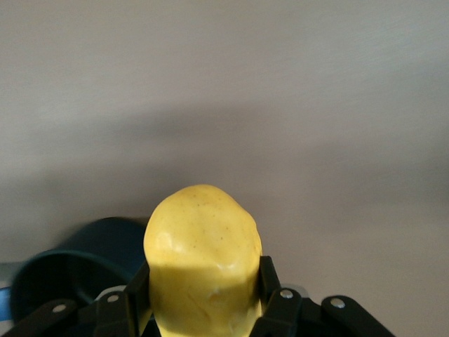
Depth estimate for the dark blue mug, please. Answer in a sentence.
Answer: Looking through the camera, the dark blue mug is about 25.0 centimetres away.
